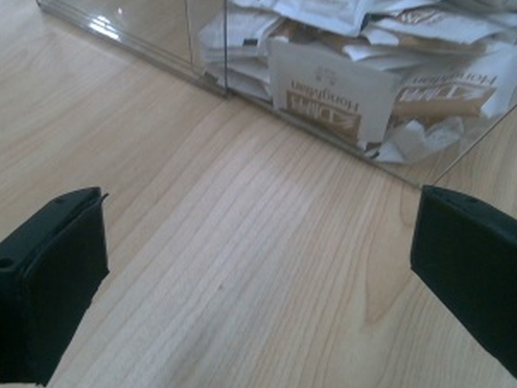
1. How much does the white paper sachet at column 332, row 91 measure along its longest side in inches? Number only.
2.6
